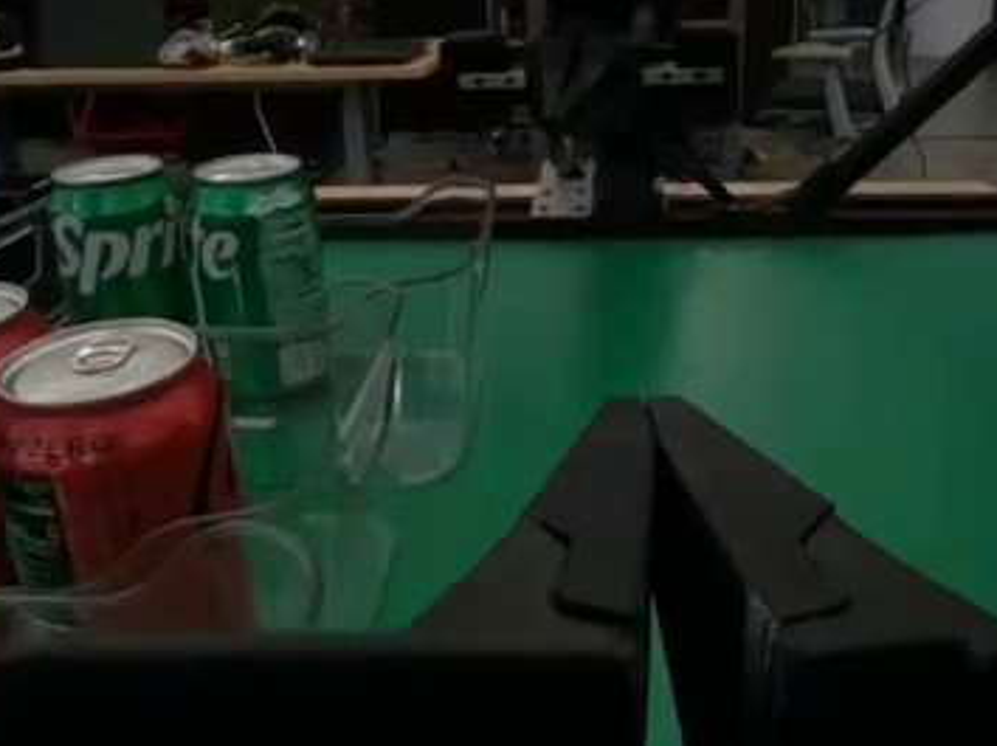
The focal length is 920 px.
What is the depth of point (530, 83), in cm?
57.3
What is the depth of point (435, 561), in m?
0.376
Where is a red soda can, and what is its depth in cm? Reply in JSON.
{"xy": [105, 434], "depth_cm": 24.5}
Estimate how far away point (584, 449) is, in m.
0.090
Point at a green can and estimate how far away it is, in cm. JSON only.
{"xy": [254, 237], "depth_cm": 46.4}
